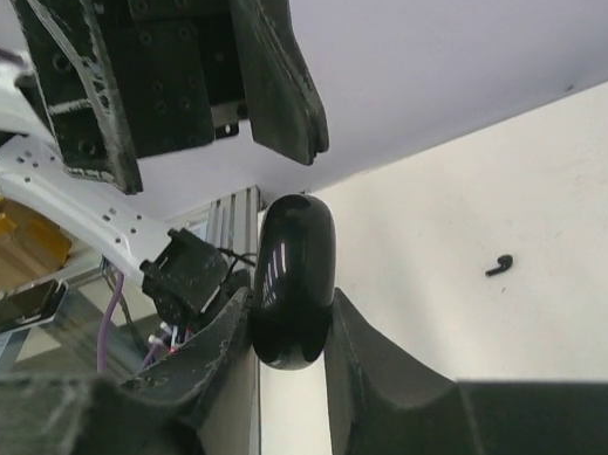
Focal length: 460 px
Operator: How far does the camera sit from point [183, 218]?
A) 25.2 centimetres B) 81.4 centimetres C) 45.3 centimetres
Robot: B
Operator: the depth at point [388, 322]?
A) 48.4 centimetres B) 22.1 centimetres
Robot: A
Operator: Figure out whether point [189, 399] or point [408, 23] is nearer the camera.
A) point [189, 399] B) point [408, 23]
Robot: A
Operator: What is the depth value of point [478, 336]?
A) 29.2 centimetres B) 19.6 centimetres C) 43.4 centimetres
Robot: C
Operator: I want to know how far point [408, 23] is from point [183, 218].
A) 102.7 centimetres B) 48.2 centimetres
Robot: B
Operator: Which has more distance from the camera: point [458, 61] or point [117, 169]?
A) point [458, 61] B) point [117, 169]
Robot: A
